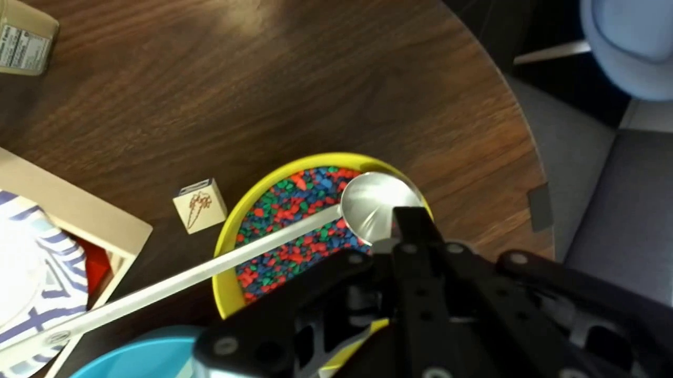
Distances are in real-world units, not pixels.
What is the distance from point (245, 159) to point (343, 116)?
0.092 m

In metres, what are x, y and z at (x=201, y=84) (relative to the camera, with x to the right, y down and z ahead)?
(-0.107, -0.082, 0.299)

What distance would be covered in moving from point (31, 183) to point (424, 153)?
1.001ft

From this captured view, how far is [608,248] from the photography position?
1.151 metres

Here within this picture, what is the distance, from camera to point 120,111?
0.289 meters

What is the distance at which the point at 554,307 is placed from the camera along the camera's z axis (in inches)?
4.39

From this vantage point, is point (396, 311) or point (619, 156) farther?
point (619, 156)

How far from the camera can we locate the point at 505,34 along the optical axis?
114.8 centimetres

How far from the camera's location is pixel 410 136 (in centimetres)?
35.6

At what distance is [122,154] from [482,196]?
328mm

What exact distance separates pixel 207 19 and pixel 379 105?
0.503 feet

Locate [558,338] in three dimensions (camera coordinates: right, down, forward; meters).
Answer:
(0.045, 0.030, 0.079)

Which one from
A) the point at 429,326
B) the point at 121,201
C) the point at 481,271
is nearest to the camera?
the point at 429,326

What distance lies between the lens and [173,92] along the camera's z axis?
11.62 inches

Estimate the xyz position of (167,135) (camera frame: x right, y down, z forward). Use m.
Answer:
(-0.134, -0.043, 0.301)

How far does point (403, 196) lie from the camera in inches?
11.30

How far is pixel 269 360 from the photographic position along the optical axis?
0.087 m

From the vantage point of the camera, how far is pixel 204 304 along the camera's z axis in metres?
0.340

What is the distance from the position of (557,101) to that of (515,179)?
0.971 meters

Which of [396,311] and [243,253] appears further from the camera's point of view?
[243,253]

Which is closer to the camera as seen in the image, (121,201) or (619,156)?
(121,201)

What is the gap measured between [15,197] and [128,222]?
81 mm

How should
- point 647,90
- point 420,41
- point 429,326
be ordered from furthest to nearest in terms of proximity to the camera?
point 647,90, point 420,41, point 429,326
